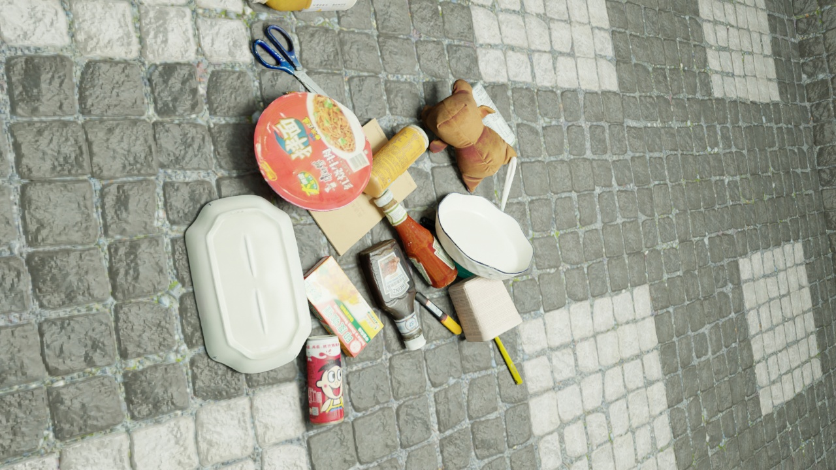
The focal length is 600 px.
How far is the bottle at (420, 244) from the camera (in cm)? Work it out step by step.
Edge pixels: (381, 194), (448, 285)
Physical span ≈ 20.1 cm
Apparent span = √((448 − 381)² + (285 − 194)²) = 113 px
Depth = focal length × physical span ÷ apparent span = 600 × 20.1 ÷ 113 = 106.7 cm
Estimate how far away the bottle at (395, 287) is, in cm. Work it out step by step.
Edge pixels: (376, 243), (416, 349)
Physical span ≈ 19.8 cm
Apparent span = √((416 − 376)² + (349 − 243)²) = 113 px
Depth = focal length × physical span ÷ apparent span = 600 × 19.8 ÷ 113 = 105.1 cm
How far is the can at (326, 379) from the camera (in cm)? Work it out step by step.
Edge pixels: (322, 335), (327, 424)
Physical span ≈ 13.9 cm
Apparent span = √((327 − 322)² + (424 − 335)²) = 89 px
Depth = focal length × physical span ÷ apparent span = 600 × 13.9 ÷ 89 = 93.7 cm
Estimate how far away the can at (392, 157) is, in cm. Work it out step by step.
Edge pixels: (363, 191), (424, 131)
Physical span ≈ 14.8 cm
Apparent span = √((424 − 363)² + (191 − 131)²) = 86 px
Depth = focal length × physical span ÷ apparent span = 600 × 14.8 ÷ 86 = 103.3 cm
